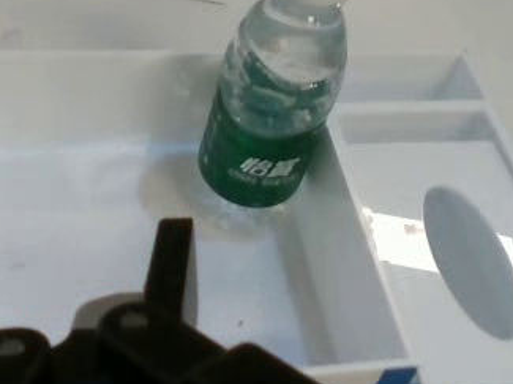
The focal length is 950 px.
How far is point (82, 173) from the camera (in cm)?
55.4
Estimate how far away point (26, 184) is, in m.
0.541
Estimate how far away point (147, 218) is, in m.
0.540
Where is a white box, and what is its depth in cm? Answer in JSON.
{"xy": [38, 188], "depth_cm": 54.1}
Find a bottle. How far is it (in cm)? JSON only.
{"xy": [275, 103], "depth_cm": 45.8}
